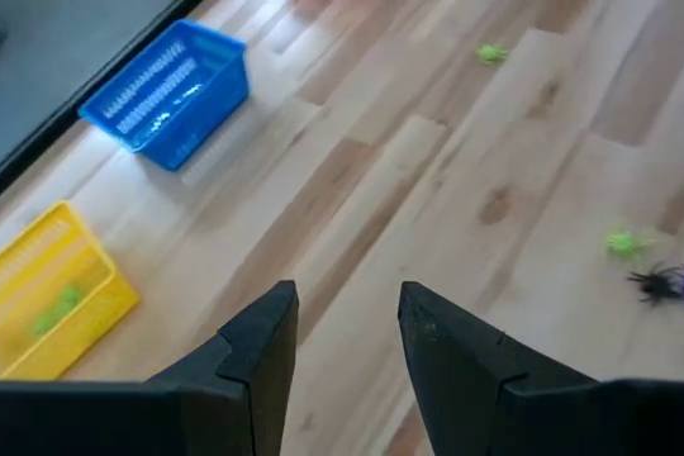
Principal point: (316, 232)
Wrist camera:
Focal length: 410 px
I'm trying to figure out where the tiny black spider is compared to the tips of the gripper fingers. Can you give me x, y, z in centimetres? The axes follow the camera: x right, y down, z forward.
(21.7, 1.5, 15.9)
